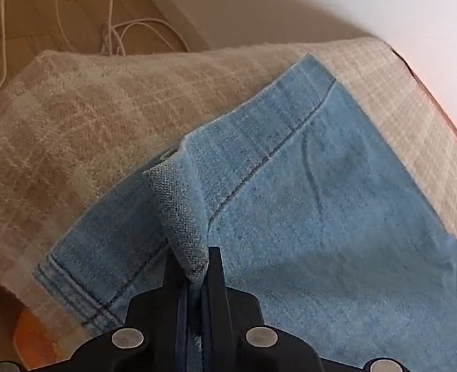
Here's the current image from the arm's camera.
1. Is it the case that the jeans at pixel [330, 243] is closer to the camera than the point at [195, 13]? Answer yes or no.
yes
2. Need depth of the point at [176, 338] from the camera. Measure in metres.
about 0.079 m
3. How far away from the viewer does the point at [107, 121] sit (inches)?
about 6.2 in
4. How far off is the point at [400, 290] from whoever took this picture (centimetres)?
about 19.3 cm
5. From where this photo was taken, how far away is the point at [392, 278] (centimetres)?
about 19.4 cm
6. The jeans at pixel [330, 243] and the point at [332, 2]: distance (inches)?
about 23.2 in
